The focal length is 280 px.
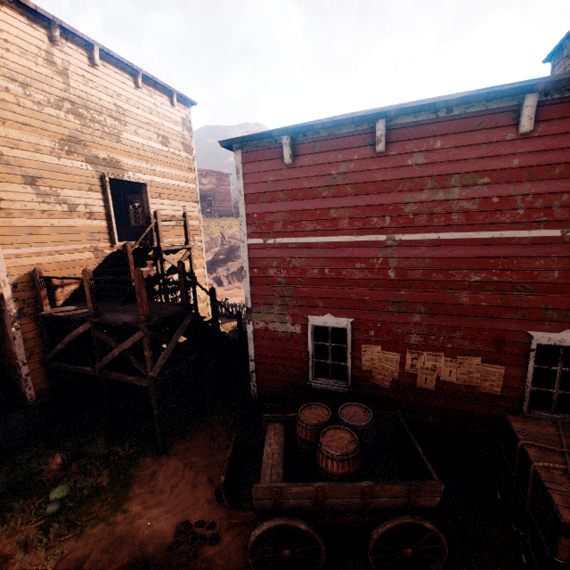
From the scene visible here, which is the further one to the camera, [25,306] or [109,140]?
[109,140]

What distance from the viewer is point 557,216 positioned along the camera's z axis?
4.48 meters

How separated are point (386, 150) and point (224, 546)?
7474mm

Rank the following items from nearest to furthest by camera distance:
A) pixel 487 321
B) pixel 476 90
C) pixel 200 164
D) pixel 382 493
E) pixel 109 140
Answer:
pixel 382 493 < pixel 487 321 < pixel 476 90 < pixel 109 140 < pixel 200 164

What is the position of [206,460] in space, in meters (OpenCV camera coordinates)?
(-1.85, 4.13, 6.68)

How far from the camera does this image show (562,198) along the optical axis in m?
4.43

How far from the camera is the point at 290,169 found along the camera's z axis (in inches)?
231

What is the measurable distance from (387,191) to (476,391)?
13.6 ft

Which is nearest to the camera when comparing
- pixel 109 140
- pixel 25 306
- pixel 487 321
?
pixel 487 321

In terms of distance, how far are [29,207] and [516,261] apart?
11046mm

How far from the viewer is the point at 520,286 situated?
4848 mm

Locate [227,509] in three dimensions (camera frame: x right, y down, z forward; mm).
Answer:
(-1109, 4343, 5504)

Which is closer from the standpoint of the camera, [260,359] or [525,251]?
[525,251]

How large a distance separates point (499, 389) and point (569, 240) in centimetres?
278

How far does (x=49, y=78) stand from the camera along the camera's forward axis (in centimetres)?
782

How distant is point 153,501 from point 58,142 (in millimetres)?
9493

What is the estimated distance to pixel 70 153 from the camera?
8.38 metres

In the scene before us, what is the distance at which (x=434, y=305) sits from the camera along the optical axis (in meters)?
5.39

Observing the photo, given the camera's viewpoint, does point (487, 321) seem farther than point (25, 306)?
No

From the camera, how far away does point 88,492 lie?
5.90 metres

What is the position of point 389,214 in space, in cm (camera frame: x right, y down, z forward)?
(196, -133, 535)

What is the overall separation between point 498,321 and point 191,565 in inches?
259

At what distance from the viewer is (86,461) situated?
667 cm
